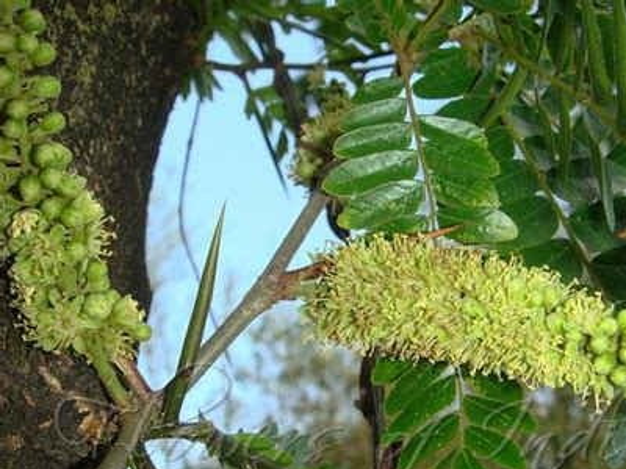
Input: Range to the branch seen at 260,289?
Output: 33.8 centimeters
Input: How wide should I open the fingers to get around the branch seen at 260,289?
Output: 0.6 centimeters
